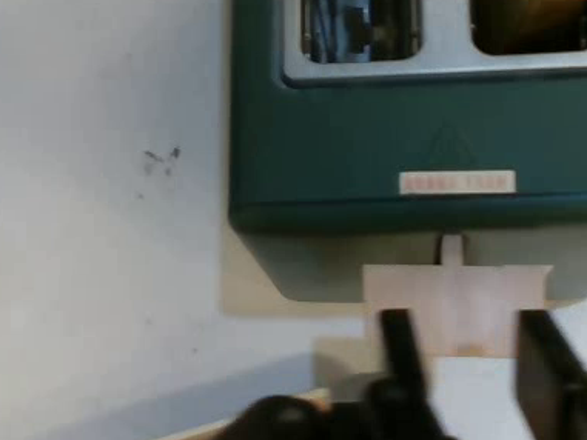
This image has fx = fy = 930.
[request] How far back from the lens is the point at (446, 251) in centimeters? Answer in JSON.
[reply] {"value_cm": 26.3}
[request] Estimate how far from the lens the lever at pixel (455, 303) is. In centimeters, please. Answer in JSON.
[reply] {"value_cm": 25.8}
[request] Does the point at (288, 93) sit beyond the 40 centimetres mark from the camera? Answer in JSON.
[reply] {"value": false}
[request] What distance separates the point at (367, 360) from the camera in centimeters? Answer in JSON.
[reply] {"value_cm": 40.0}
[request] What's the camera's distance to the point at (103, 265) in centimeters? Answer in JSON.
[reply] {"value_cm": 42.5}
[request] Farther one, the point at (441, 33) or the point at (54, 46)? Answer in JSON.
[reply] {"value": "point at (54, 46)"}
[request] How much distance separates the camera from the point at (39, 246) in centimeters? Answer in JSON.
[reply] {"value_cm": 43.1}
